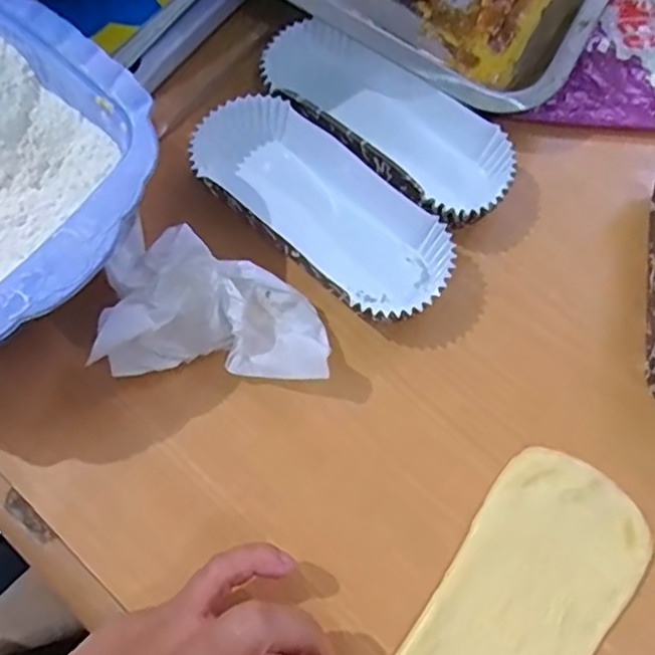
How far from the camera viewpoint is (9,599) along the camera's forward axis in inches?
16.70

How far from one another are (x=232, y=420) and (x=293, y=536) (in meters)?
0.060

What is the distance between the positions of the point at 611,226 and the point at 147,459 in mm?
269

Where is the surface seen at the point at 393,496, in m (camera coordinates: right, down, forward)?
(0.030, 0.078, 0.294)

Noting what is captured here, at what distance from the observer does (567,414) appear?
0.310 metres

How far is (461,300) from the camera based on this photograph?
33.1 centimetres

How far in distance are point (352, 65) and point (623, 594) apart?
0.998ft

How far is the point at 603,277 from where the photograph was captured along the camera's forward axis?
338 millimetres

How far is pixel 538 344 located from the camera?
325 millimetres

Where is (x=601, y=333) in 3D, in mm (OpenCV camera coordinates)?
(139, 3, 327)

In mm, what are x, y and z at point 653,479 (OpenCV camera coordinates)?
(152, 71, 299)

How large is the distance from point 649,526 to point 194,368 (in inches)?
8.76

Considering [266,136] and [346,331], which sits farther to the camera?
[266,136]

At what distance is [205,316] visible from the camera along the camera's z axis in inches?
11.73

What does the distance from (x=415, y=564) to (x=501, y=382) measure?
0.096 m

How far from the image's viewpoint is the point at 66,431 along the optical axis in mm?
301

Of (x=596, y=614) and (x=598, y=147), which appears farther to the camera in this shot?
(x=598, y=147)

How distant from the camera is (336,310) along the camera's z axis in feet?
1.059

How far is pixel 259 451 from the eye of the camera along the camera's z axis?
0.300m

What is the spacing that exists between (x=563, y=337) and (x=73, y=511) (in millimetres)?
249

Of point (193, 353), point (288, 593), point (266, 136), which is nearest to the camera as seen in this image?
point (288, 593)

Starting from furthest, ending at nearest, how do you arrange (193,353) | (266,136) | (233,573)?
1. (266,136)
2. (193,353)
3. (233,573)

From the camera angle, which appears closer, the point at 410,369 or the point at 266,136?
the point at 410,369
